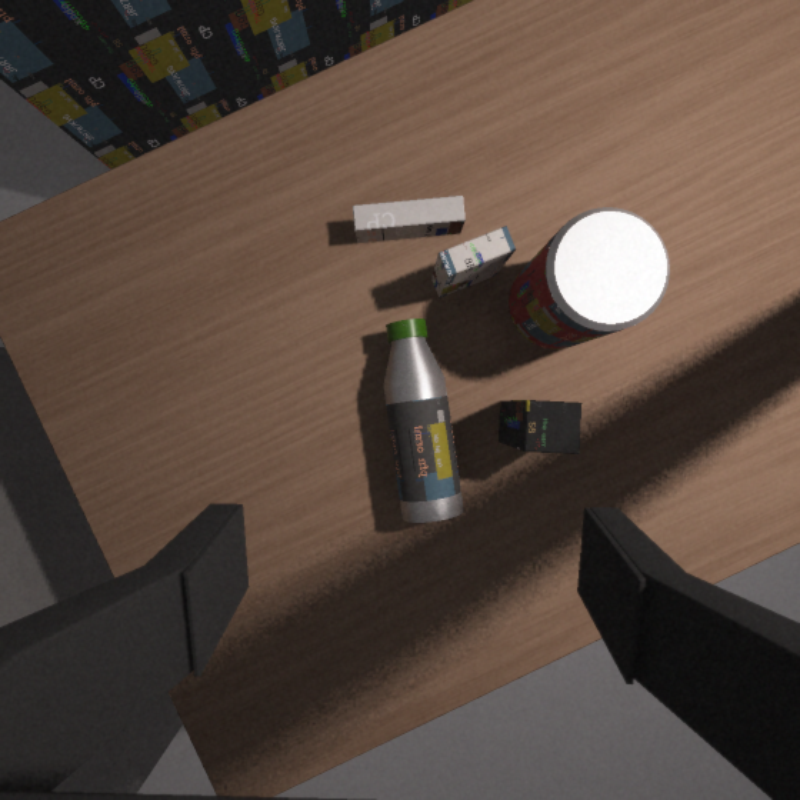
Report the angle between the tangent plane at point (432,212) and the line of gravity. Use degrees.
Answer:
90
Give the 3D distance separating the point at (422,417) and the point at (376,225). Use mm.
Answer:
147
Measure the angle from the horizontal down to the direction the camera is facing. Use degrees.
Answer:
89
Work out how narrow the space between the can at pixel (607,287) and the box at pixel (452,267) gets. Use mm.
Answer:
14
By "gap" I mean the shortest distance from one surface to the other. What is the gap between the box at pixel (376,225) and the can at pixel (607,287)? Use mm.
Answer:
56
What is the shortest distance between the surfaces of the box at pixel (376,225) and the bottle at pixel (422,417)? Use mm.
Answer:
70
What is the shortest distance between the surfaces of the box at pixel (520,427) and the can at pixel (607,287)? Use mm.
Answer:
43
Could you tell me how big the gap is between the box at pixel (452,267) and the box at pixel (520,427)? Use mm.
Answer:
94
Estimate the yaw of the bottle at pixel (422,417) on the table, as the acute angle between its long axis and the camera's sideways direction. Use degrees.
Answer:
82
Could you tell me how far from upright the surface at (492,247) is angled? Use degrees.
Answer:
89
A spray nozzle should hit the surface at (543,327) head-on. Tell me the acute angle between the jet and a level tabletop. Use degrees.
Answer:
0
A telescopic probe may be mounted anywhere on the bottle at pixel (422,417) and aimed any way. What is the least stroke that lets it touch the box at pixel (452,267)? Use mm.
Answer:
25
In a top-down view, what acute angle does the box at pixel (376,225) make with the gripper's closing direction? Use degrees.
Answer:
6
